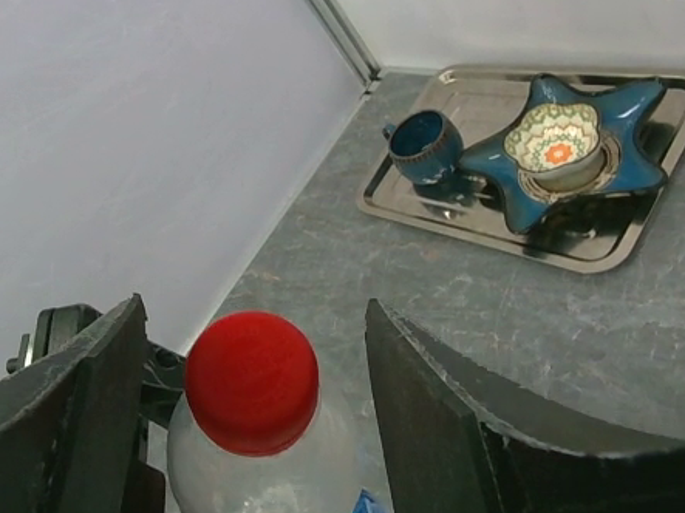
Input: Which direction should a lid resting on the dark blue mug be shifted in the image to cover the red cap located at [251, 385] instead, right or left?
Output: Left
Input: If the dark blue mug were mistakenly moved to exactly where the red cap located at [251, 385] is, would it shift to the right or left?
Output: Left
Input: Sorting by position in the frame with the highest in the image listed first, which of the red cap located at [251, 385] or the dark blue mug comes first?
Output: The dark blue mug
Input: To hide the blue star-shaped dish located at [625, 107], which half of the photo should you cover, the right or left?
Output: Right
Input: Turning the image 90 degrees clockwise, in which half would the tray located at [591, 235] land, top or bottom?
Output: Bottom
